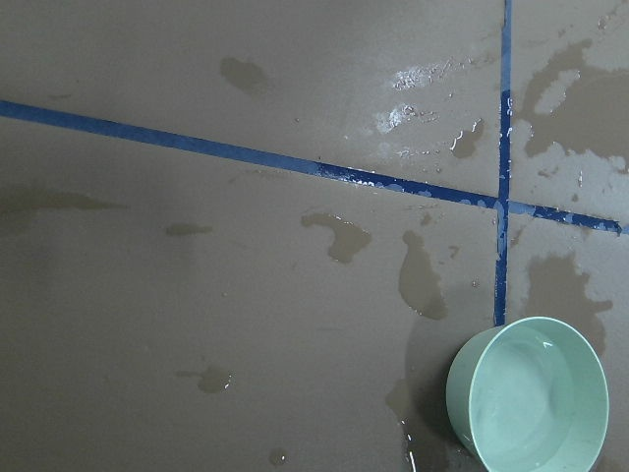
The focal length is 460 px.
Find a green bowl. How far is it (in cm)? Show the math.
Position in the image: (527, 397)
Opposite edges: (446, 394), (607, 394)
Apparent size = 607 - 446 = 161 px
Actual size ≈ 12.0 cm
Distance from the camera = focal length × actual size / apparent size = 460 × 12.0 / 161 = 34.3 cm
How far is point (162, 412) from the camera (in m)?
0.279
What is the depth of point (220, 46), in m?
0.314
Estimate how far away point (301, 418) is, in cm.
30.5
